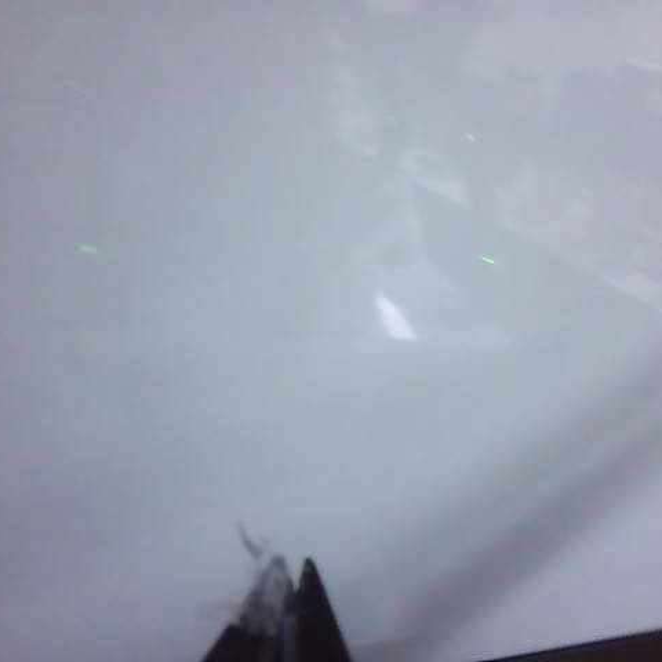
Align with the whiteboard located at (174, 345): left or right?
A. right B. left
B
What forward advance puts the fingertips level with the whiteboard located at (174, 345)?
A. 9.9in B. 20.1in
A
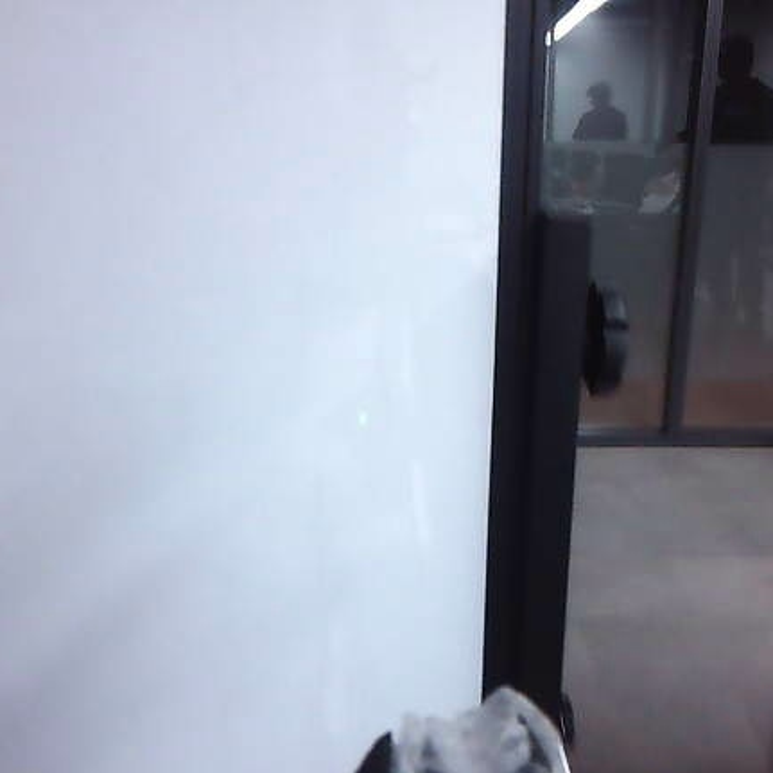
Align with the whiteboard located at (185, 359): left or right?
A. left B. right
A
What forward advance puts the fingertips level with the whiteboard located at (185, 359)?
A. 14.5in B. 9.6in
B
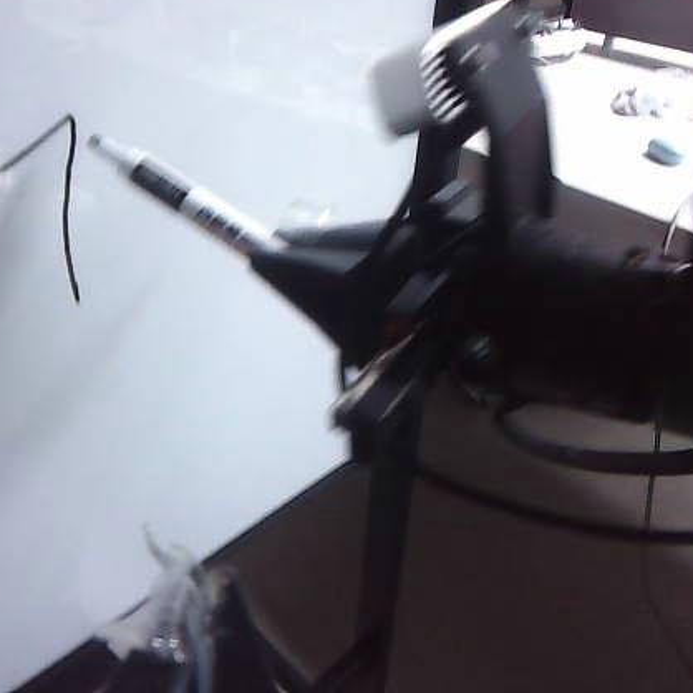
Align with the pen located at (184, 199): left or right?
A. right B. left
B
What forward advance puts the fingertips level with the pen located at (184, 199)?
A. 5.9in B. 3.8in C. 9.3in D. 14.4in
C
